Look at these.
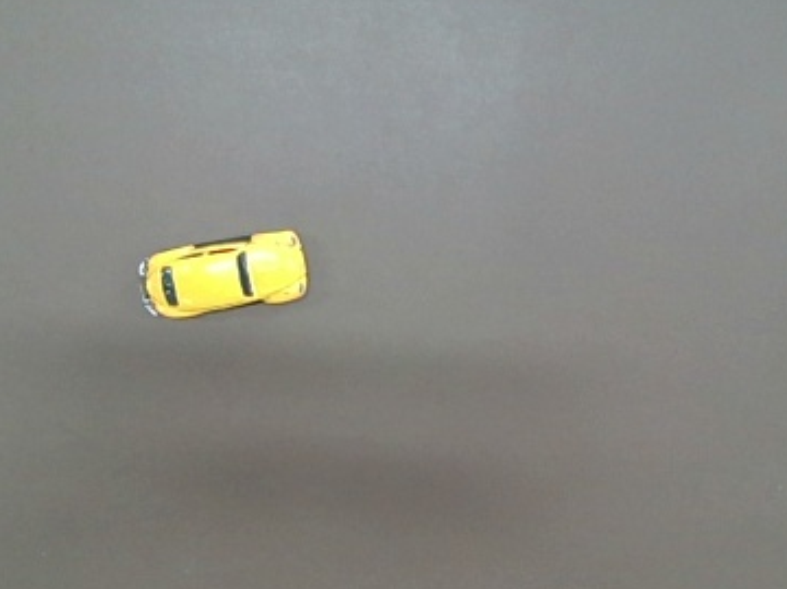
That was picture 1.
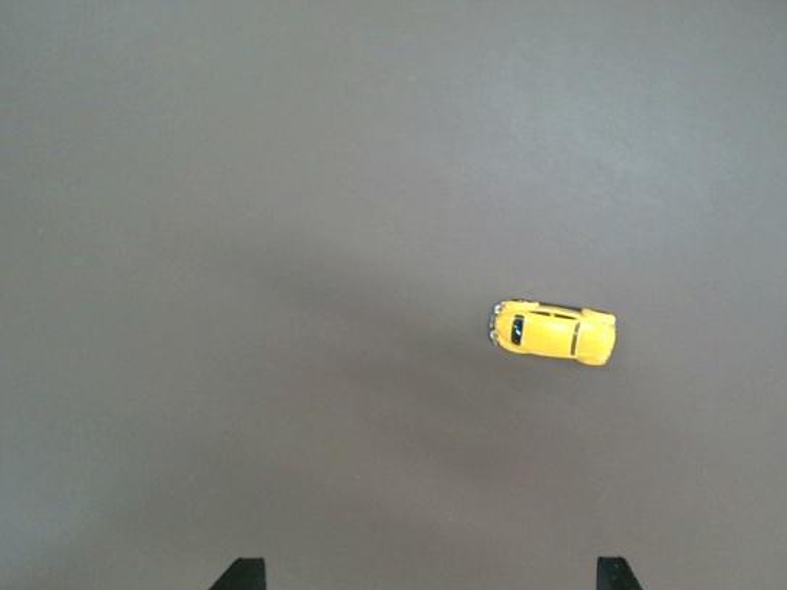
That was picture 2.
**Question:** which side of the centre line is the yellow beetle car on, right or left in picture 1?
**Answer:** Left.

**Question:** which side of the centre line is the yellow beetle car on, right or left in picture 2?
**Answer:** Right.

